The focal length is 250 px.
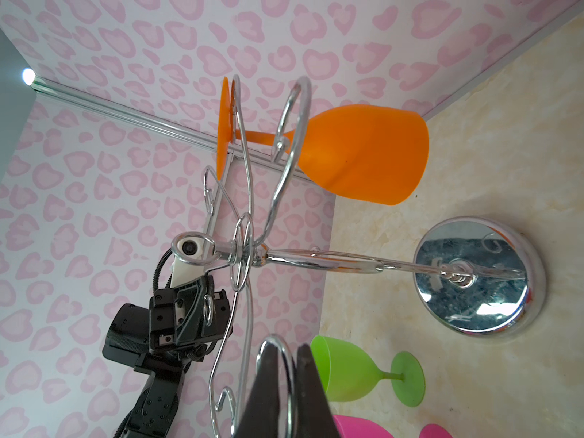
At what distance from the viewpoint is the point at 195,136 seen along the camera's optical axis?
2.558ft

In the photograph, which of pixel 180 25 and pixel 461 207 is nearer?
pixel 461 207

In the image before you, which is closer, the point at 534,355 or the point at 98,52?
the point at 534,355

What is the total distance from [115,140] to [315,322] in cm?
83.1

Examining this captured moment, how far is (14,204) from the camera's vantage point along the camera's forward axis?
24.74 inches

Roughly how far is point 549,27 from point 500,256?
1.017 ft

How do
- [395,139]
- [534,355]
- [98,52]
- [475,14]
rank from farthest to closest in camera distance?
[98,52], [475,14], [534,355], [395,139]

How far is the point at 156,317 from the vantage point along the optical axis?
0.976 ft

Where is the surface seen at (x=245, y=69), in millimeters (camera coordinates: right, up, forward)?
(-102, 304, 534)

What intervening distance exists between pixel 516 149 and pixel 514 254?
14.7cm

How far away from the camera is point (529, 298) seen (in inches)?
10.59

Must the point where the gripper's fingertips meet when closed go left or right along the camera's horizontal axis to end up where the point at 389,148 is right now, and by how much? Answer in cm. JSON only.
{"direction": "right", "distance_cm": 8.4}

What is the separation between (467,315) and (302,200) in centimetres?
63.1

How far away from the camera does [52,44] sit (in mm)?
562

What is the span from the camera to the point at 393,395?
0.43 meters

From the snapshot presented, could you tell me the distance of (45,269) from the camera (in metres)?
0.63

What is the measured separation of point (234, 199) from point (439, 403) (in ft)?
2.25

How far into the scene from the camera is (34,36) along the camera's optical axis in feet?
1.80

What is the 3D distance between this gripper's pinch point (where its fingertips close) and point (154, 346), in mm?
263

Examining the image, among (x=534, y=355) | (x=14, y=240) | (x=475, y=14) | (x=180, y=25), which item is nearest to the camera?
(x=534, y=355)

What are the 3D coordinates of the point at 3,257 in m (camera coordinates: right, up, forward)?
(-0.745, -0.093, 0.602)

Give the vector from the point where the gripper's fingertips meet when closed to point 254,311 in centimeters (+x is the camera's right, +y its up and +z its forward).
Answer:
(-11.7, -22.5, 68.0)

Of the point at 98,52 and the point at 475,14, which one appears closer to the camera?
the point at 475,14

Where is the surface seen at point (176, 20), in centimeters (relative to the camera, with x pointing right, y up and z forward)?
(-22.1, 35.4, 46.1)

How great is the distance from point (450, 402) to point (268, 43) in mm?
622

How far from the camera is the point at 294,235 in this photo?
2.826 feet

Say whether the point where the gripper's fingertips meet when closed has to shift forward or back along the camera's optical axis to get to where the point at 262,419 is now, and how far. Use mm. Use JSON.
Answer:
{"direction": "back", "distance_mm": 33}
